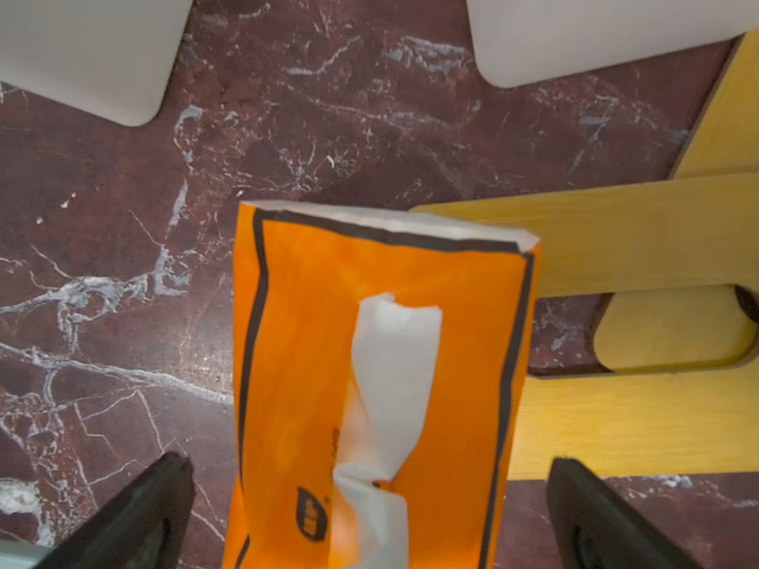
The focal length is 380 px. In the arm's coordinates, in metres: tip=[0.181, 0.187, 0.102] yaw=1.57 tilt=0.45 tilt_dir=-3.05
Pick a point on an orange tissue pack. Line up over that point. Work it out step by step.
Orange tissue pack: pixel (301, 368)
Going straight down, the gripper lands at: (367, 479)
Gap right in the image ≈ -0.018 m
Gap up in the image ≈ 0.023 m
Image right, in the arm's axes = (cos(yaw), sin(yaw)) = (cos(1.57), sin(1.57)) = (0.001, 1.000)
Image up, in the arm's axes = (-sin(yaw), cos(yaw)) = (-1.000, 0.001)
Move = gap right · image right + gap up · image up = -0.018 · (0.001, 1.000) + 0.023 · (-1.000, 0.001) = (-0.023, -0.018) m
Goal = tip + move = (0.181, 0.187) + (-0.023, -0.018) = (0.158, 0.169) m
Distance to move = √((-0.023)² + (-0.018)²) = 0.029 m
Lined up already (within 0.02 m)? 0.029 ≥ 0.02, so no
